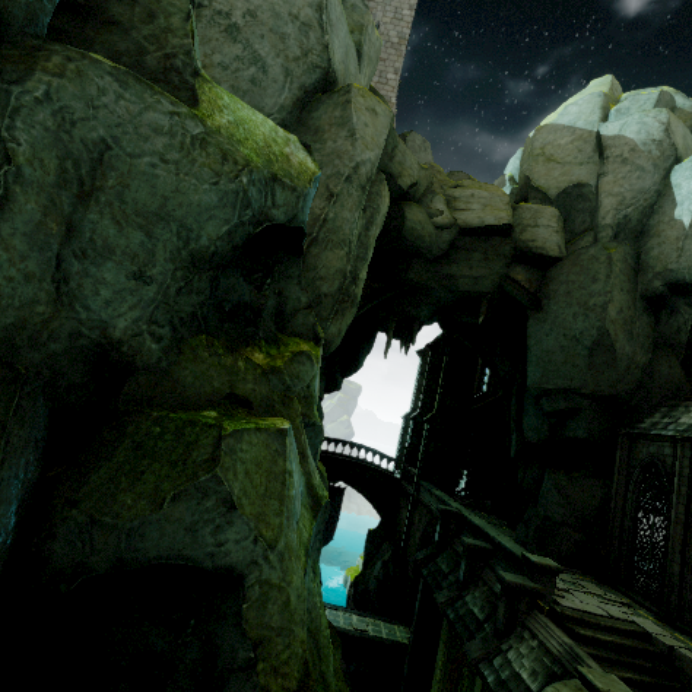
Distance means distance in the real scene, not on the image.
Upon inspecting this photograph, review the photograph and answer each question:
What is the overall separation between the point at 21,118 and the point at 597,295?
1974 centimetres

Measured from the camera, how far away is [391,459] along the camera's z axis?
42.6 meters

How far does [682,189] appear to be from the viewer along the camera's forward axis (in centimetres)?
1848

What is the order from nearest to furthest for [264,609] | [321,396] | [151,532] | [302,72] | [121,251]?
[151,532] → [264,609] → [121,251] → [302,72] → [321,396]

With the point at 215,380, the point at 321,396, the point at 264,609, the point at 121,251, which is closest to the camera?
the point at 264,609

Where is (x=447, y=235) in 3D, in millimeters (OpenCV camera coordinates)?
(4372, -4798, 19970)

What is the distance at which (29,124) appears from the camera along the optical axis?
370 cm

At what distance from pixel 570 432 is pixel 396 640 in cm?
1486

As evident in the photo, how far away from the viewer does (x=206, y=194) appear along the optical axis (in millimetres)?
4799

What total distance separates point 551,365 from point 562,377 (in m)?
0.70

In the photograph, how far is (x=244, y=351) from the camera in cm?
625

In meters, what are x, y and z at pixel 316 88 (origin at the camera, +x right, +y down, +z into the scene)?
(-0.65, -5.56, 9.74)

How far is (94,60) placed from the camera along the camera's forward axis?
415 centimetres

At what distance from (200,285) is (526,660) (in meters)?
13.7

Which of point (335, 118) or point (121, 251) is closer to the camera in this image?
point (121, 251)

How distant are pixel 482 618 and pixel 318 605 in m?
12.7

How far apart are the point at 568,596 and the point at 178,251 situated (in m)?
16.4

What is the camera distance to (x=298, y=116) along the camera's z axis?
9650mm

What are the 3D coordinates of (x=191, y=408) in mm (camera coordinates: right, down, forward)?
(-1623, 641, 4944)

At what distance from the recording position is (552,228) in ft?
66.9

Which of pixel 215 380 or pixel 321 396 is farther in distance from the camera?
pixel 321 396

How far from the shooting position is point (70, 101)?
3.95 meters

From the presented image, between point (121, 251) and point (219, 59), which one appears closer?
point (121, 251)
